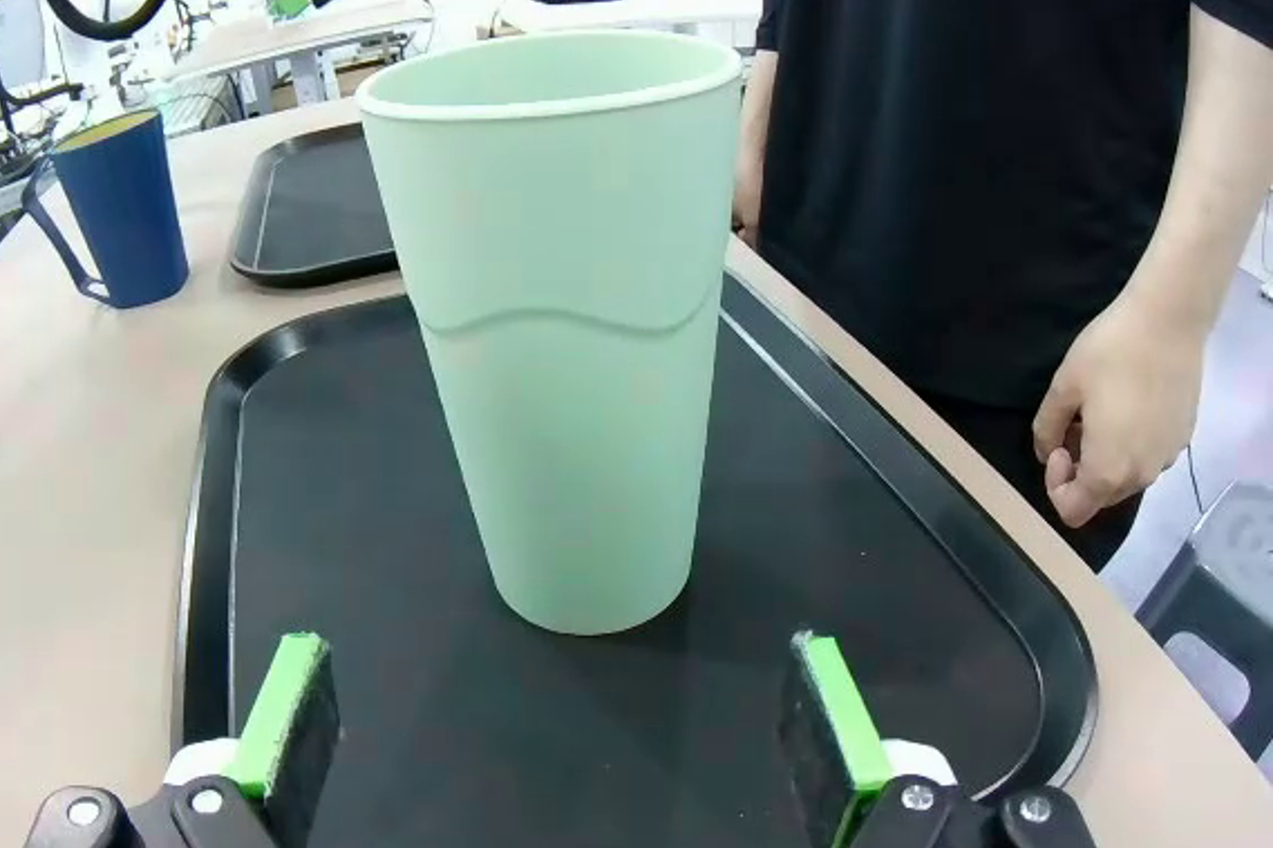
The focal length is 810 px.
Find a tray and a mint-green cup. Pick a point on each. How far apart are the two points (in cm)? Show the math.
Tray: pixel (529, 779), depth ≈ 20.6 cm
Mint-green cup: pixel (553, 168), depth ≈ 14.8 cm
Offset in the image plane ≈ 14.5 cm
Depth offset = 20.6 - 14.8 = 5.8 cm
Total distance = √(offset in the image plane² + depth offset²) = √(14.5² + 5.8²) = 15.6 cm
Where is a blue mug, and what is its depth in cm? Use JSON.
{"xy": [112, 168], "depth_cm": 42.2}
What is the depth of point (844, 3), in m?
0.43
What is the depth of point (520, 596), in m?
0.25
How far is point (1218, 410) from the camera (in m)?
1.47
